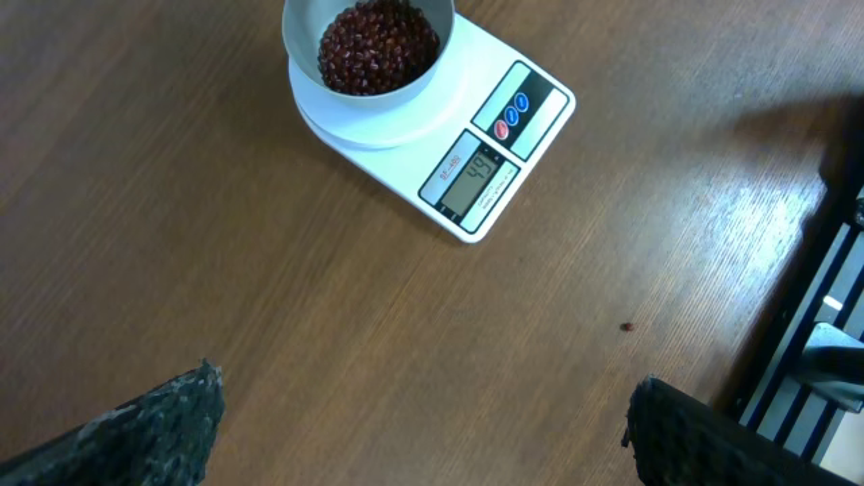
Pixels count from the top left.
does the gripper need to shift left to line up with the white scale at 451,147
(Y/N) N
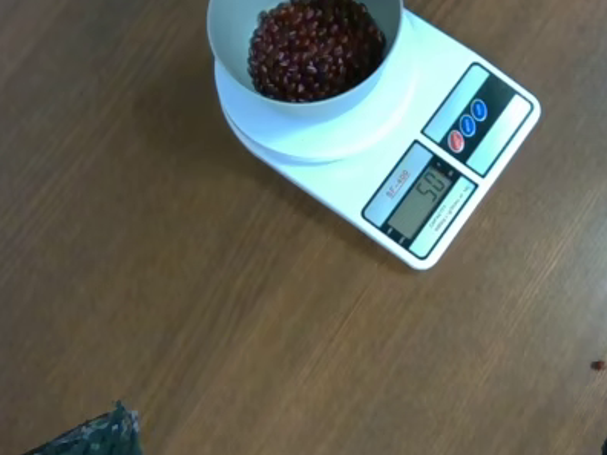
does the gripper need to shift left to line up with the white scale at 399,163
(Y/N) N
